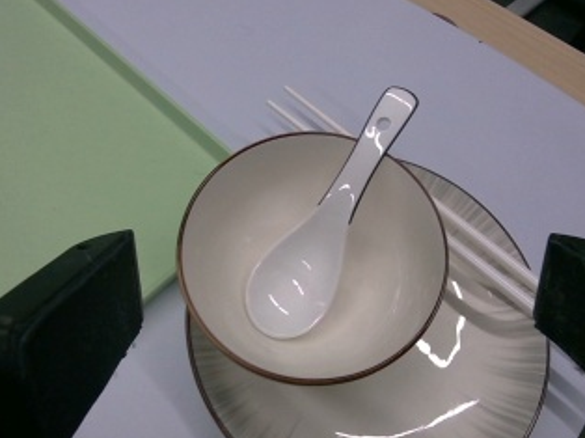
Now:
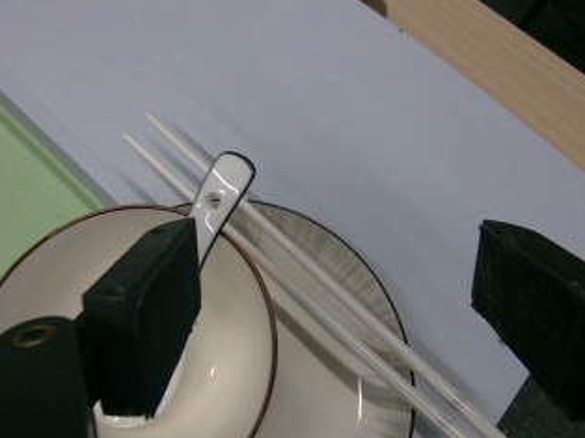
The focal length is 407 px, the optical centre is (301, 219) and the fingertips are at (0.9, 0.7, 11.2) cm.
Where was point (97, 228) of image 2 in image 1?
[276, 151]
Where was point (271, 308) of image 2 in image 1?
[441, 221]
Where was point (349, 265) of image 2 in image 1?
[470, 210]
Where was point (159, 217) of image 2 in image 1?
[328, 142]
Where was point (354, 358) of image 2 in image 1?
[472, 296]
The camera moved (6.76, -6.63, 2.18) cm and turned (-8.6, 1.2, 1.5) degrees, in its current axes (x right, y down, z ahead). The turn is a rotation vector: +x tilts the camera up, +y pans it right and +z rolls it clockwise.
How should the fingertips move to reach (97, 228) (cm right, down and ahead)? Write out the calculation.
Same point in image 1: (276, 151)
Lens distortion: small
Without the rotation = (276, 151) rotated by (8.6, -1.2, -1.5) degrees = (264, 87)
Parallax in x = 264 − 97 = 167 px
Pixels from centre = 264 − 301 = -37 px
Depth = (focal length × move right − pixels from centre × move ahead) / parallax = (407 × 6.76 − (-37) × 2.18) / 167 = (2751.32 − (-80.66)) / 167 = 2831.98 / 167 = 17.0 cm
Right of the camera = (x − centre x) × depth / focal length = (97 − 301) × 17.0 / 407 = -8.5 cm
Down from the camera = (y − centre y) × depth / focal length = (228 − 219) × 17.0 / 407 = 0.4 cm
From the fingertips = (right, down, depth) − fingertips = (-8.5, 0.4, 17.0) − (0.9, 0.7, 11.2) = (-9.4, -0.3, 5.8) cm
If I closed now, would that point be between the fingertips? no
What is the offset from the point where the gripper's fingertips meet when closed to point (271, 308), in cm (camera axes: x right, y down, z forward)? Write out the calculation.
Same point in image 1: (441, 221)
Lens distortion: small
Without the rotation = (441, 221) rotated by (8.6, -1.2, -1.5) degrees = (432, 156)
Parallax in x = 432 − 271 = 161 px
Pixels from centre = 432 − 301 = 131 px
Depth = (focal length × move right − pixels from centre × move ahead) / parallax = (407 × 6.76 − 131 × 2.18) / 161 = (2751.32 − 285.58) / 161 = 2465.74 / 161 = 15.3 cm
Right of the camera = (x − centre x) × depth / focal length = (271 − 301) × 15.3 / 407 = -1.1 cm
Down from the camera = (y − centre y) × depth / focal length = (308 − 219) × 15.3 / 407 = 3.3 cm
From the fingertips = (right, down, depth) − fingertips = (-1.1, 3.3, 15.3) − (0.9, 0.7, 11.2) = (-2.0, 2.6, 4.1) cm
If I closed now, would that point be between the fingertips? no
